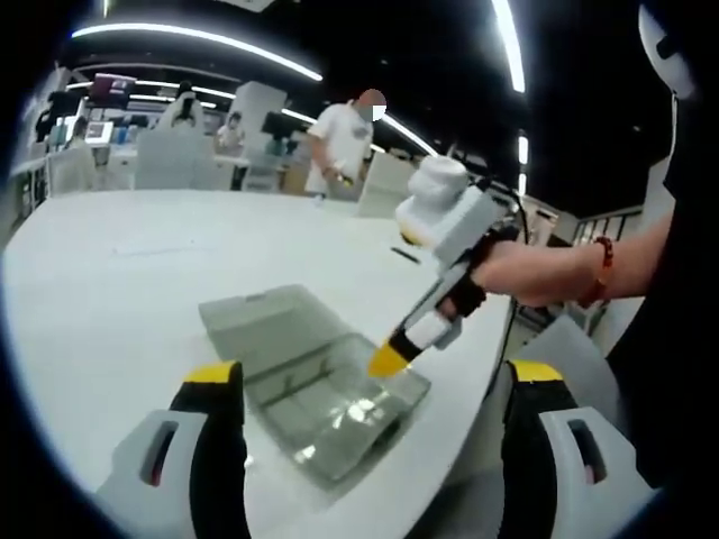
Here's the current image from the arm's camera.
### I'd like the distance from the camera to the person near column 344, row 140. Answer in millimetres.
1431 mm

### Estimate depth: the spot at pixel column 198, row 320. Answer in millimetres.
254 mm

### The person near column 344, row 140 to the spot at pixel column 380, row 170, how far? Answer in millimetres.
459 mm

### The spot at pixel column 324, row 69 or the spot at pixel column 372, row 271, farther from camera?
the spot at pixel column 324, row 69

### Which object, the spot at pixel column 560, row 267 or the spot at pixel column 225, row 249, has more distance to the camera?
the spot at pixel column 225, row 249

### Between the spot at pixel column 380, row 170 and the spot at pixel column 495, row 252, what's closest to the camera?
the spot at pixel column 495, row 252

